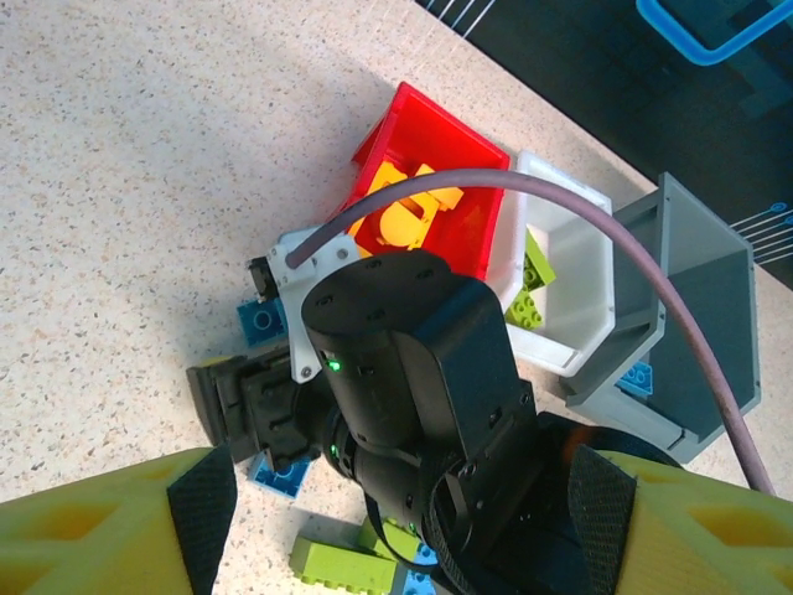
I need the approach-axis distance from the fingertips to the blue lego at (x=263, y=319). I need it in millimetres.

232

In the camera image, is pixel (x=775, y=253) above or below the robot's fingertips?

above

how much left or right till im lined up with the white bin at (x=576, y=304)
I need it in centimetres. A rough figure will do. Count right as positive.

17

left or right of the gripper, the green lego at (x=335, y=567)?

left

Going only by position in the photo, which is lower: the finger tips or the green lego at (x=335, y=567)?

the green lego at (x=335, y=567)

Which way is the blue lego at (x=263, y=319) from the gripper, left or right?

left

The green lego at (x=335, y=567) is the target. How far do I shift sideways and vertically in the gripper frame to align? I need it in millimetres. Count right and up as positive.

-43, -220

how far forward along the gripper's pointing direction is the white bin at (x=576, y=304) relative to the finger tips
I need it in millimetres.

355

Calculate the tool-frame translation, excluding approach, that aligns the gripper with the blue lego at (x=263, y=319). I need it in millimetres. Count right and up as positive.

-101, -99

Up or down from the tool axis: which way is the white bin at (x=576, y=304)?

down

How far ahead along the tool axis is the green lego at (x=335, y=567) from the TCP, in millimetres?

126

